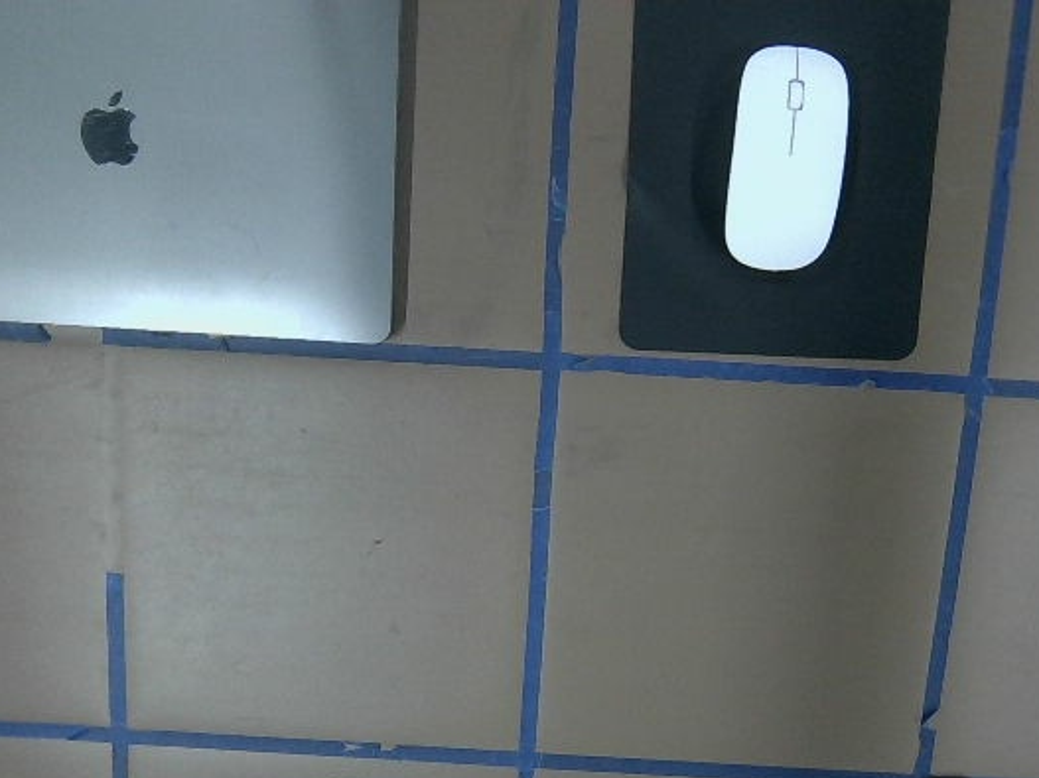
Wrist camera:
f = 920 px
how wide would u say the mouse is
a) 1.1 cm
b) 2.0 cm
c) 3.4 cm
d) 5.8 cm

d)

How long is the mouse in actual size?
a) 16.9 cm
b) 11.1 cm
c) 25.5 cm
d) 7.4 cm

b)

What's the depth of the mouse in this frame?
a) 47.0 cm
b) 30.0 cm
c) 12.3 cm
d) 19.2 cm

a)

